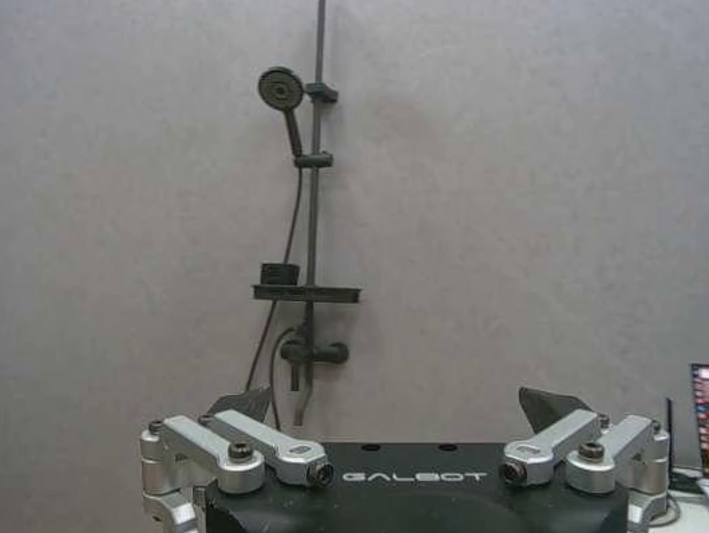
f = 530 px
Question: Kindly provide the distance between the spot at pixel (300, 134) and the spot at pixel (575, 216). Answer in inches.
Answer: about 30.9 in

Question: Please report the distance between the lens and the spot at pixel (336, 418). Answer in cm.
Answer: about 146.0 cm

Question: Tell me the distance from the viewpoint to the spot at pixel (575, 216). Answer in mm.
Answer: about 1290 mm

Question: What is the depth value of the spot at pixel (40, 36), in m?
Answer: about 1.842 m

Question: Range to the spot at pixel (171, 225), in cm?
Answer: about 165.0 cm

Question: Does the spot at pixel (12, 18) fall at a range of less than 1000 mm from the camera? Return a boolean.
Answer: false

